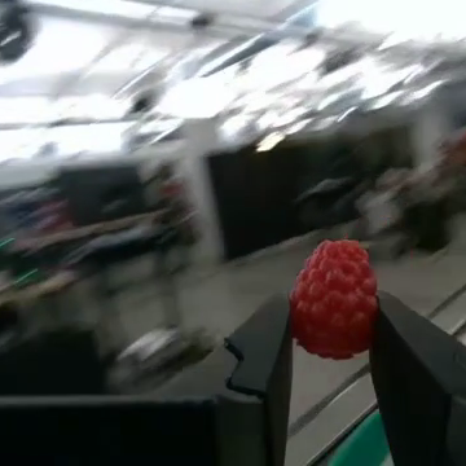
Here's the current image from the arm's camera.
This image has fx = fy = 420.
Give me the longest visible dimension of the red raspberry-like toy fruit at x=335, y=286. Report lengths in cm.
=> That's around 3 cm.
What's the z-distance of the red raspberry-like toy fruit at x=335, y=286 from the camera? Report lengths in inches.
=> It's 4 in away.
